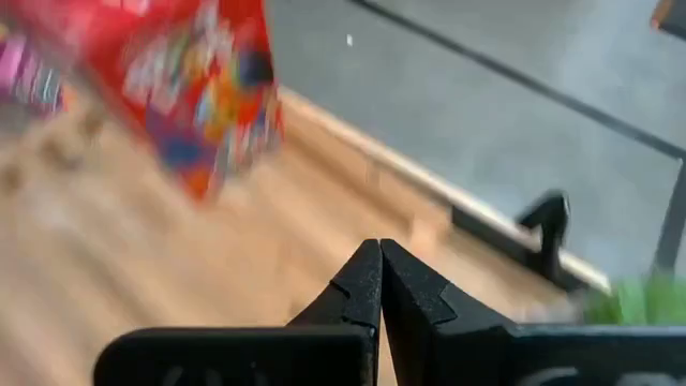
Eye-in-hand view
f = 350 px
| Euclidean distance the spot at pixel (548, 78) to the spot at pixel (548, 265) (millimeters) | 1496 |
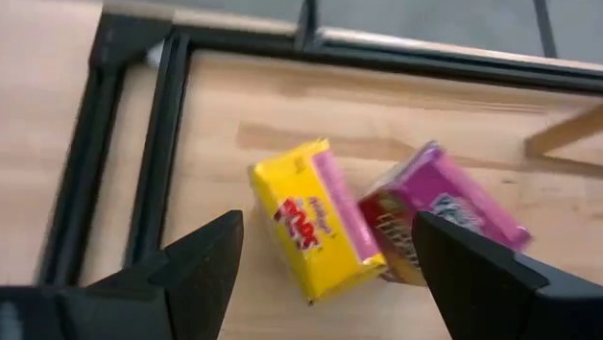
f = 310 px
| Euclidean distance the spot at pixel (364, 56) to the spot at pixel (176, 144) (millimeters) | 198 |
